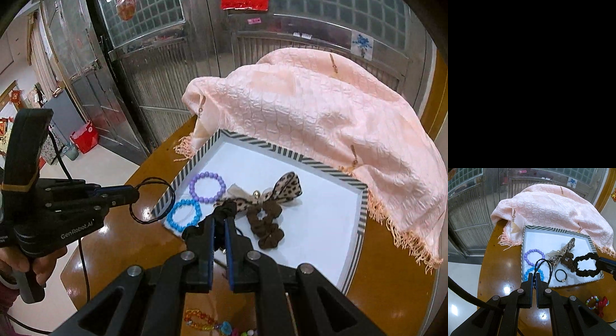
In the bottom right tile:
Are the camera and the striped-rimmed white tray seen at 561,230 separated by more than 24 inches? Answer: Nope
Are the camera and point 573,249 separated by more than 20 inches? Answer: Nope
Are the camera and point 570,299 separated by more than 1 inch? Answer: Yep
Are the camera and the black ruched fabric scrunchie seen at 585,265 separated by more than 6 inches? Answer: Yep
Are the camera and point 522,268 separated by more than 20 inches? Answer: Nope
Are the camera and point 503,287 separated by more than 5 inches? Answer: Yep
